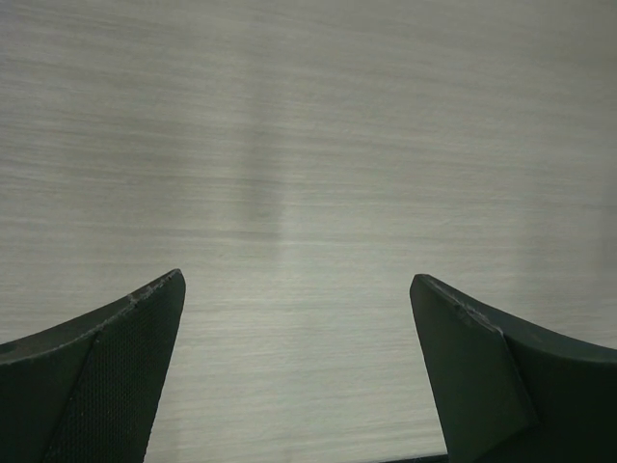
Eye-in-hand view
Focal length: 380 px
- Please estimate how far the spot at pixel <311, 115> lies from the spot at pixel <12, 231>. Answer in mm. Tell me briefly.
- Just about 258 mm.
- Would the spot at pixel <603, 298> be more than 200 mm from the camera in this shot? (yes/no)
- yes
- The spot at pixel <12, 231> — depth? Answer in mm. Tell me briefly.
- 287 mm or so.
